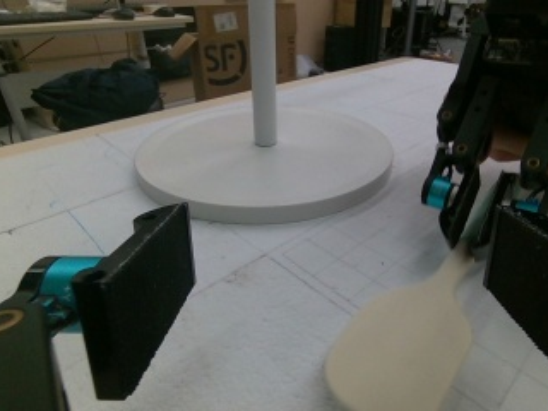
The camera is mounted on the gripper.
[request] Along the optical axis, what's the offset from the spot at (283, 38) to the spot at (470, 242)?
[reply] -68.4 in.
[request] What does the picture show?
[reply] Black robot grippers are over a white table, one of them holding a pale spatula-like utensil, with a round white base and pole behind.
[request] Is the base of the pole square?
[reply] No, it's round.
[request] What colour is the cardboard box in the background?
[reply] The cardboard box is brown.
